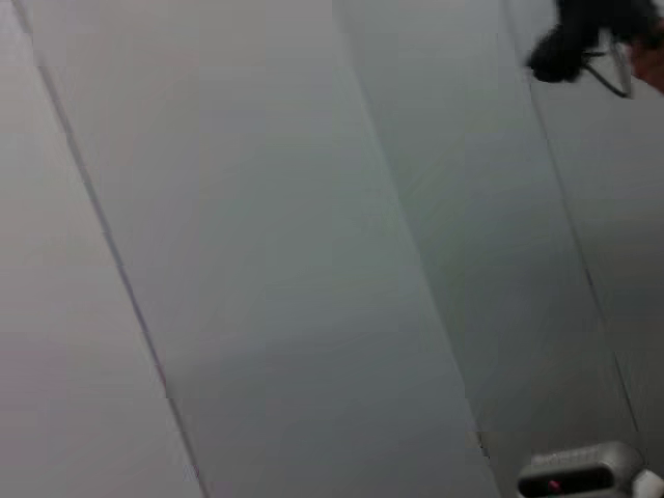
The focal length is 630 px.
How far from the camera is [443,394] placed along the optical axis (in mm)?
871

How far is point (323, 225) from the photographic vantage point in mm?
843

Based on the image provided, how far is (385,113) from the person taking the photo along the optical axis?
126.1 centimetres

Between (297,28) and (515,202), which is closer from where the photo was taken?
(297,28)

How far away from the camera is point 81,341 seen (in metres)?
0.777

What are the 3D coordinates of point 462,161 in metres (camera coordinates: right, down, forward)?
(0.281, -0.186, 1.300)

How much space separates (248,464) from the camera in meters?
0.871

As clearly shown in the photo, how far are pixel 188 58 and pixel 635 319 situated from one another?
1.075 m

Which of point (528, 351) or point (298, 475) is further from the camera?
point (528, 351)

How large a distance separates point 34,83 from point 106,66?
87mm

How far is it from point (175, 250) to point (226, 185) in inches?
4.30

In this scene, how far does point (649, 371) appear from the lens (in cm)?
136.7

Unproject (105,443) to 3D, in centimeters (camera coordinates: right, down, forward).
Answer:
(-26.8, 23.4, 77.7)

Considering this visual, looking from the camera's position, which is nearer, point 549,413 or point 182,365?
point 182,365

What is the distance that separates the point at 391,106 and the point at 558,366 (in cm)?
66.2

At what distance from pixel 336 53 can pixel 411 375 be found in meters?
0.441

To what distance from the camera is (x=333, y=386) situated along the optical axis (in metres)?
0.866

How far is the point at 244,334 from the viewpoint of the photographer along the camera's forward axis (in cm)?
85.4

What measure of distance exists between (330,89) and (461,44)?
0.536m

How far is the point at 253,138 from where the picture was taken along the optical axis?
32.60 inches

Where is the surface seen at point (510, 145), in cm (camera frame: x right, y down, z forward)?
(38.2, -21.8, 130.6)
